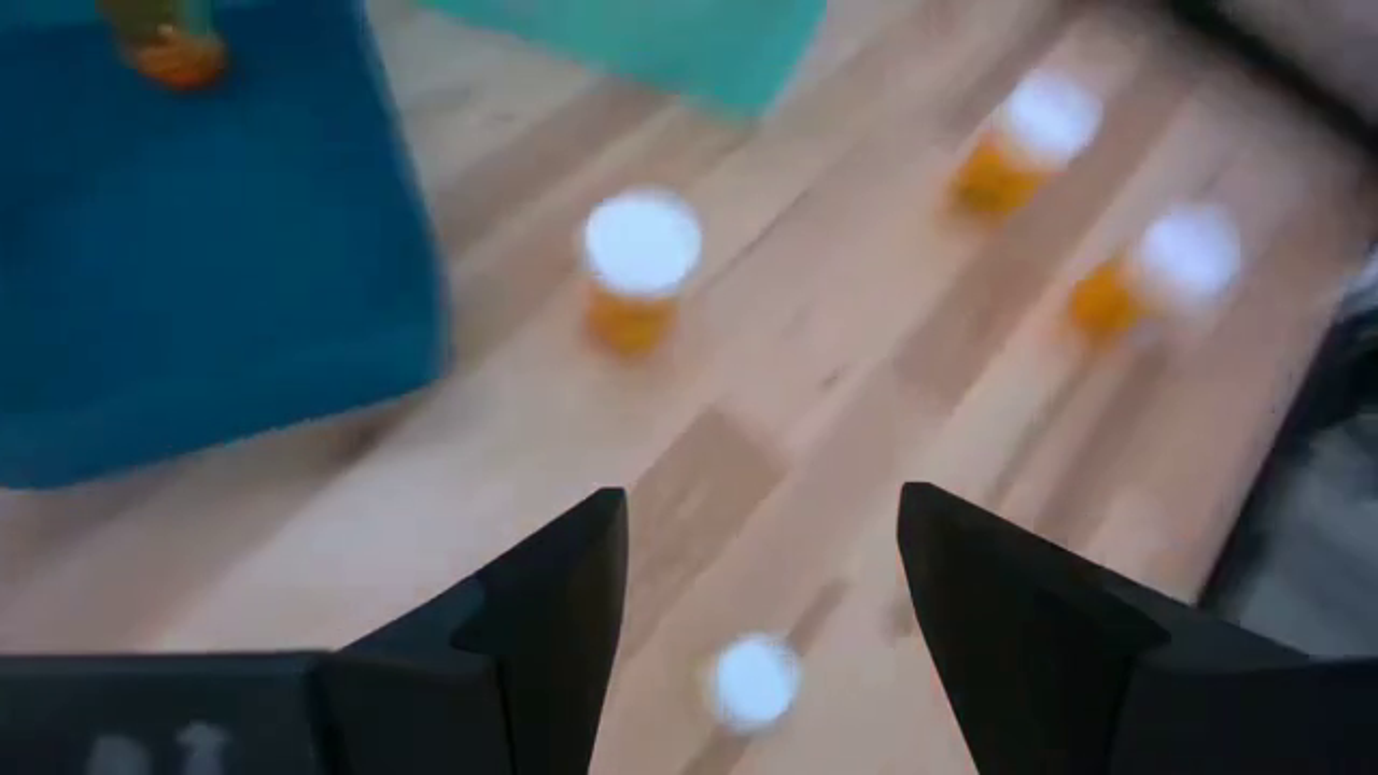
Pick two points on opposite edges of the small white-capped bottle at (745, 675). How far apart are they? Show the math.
Physical span ≈ 2.9 cm
Endpoints: (719, 649), (785, 715)
Apparent span = √((785 − 719)² + (715 − 649)²) = 93 px
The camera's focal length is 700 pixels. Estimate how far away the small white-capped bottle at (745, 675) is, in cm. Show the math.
Depth = focal length × physical span / apparent span = 700 × 2.9 / 93 = 21.8 cm
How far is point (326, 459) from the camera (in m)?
0.285
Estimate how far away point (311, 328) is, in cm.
30.2
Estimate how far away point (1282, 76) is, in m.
0.509
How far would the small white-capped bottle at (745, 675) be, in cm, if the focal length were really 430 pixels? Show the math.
Depth = focal length × physical span / apparent span = 430 × 2.9 / 93 = 13.4 cm
